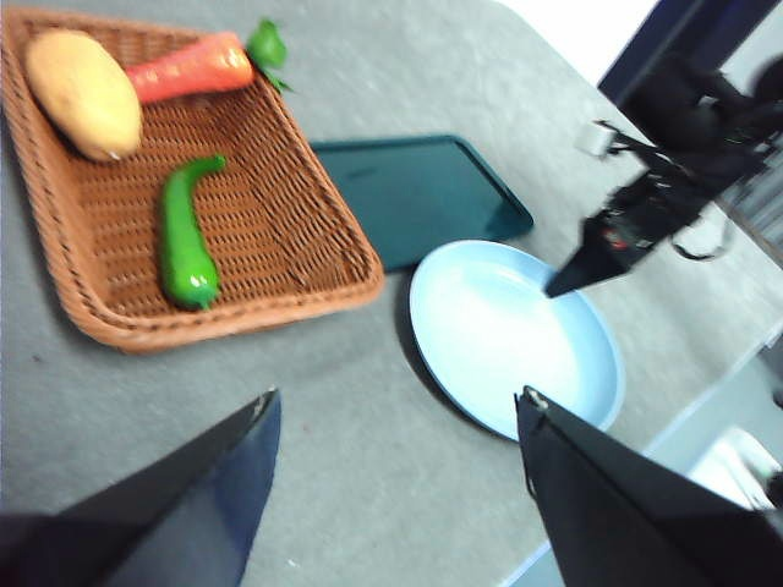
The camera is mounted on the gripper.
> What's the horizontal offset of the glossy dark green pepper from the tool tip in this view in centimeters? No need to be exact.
14 left
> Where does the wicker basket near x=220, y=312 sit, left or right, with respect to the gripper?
left
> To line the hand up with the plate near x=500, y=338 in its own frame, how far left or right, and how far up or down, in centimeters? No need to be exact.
9 right / 14 down
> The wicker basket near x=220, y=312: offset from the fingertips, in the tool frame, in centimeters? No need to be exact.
10 left / 4 down / 17 forward
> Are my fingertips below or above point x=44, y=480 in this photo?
Above
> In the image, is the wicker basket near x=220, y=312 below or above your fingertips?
Above
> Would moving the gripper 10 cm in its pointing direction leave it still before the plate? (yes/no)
Yes
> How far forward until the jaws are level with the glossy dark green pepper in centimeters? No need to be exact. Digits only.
23
